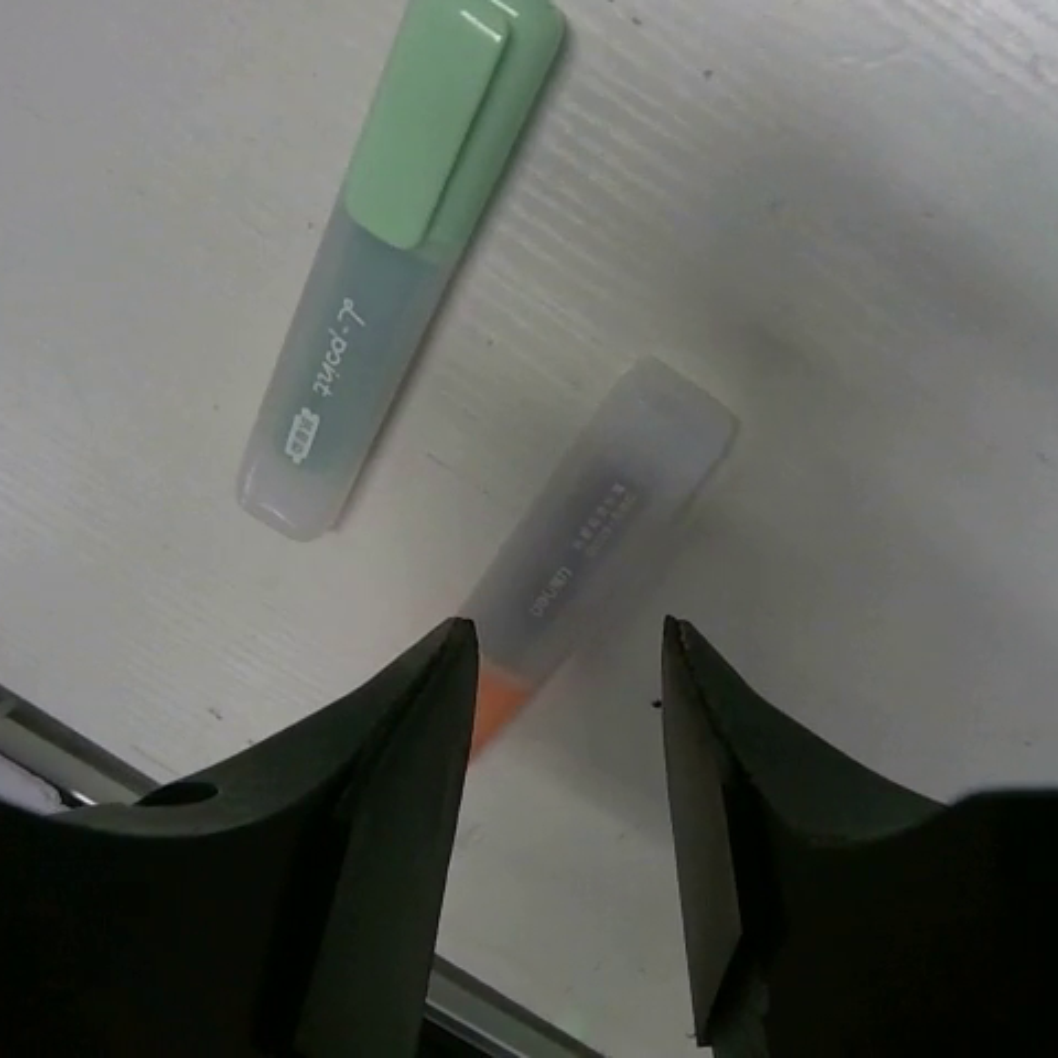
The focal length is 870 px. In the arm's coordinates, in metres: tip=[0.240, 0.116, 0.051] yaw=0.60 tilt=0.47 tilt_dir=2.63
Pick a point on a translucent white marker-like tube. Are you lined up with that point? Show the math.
Translucent white marker-like tube: pixel (655, 439)
Spot straight below the gripper: (613, 542)
Gap right in the picture ~ 0.008 m
Gap up in the picture ~ 0.024 m
Picture right, in the arm's axes = (cos(yaw), sin(yaw)) = (cos(0.60), sin(0.60)) = (0.825, 0.565)
Picture up, in the arm's axes = (-sin(yaw), cos(yaw)) = (-0.565, 0.825)
Move = gap right * picture right + gap up * picture up = 0.008 * (0.825, 0.565) + 0.024 * (-0.565, 0.825) = (-0.007, 0.024) m
New position = tip + move = (0.240, 0.116) + (-0.007, 0.024) = (0.233, 0.140) m
Distance to move = sqrt((-0.007)**2 + 0.024**2) = 0.025 m
Lined up (within 0.02 m)? 0.025 >= 0.02, so no
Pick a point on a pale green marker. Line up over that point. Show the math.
Pale green marker: pixel (468, 60)
Spot straight below the gripper: (613, 542)
Gap right in the picture ~ -0.023 m
Gap up in the picture ~ 0.089 m
Picture right, in the arm's axes = (cos(yaw), sin(yaw)) = (cos(0.60), sin(0.60)) = (0.825, 0.565)
Picture up, in the arm's axes = (-sin(yaw), cos(yaw)) = (-0.565, 0.825)
Move = gap right * picture right + gap up * picture up = -0.023 * (0.825, 0.565) + 0.089 * (-0.565, 0.825) = (-0.069, 0.060) m
New position = tip + move = (0.240, 0.116) + (-0.069, 0.060) = (0.171, 0.176) m
Distance to move = sqrt((-0.069)**2 + 0.060**2) = 0.091 m
Lined up to begin with (within 0.02 m)? 0.091 >= 0.02, so no
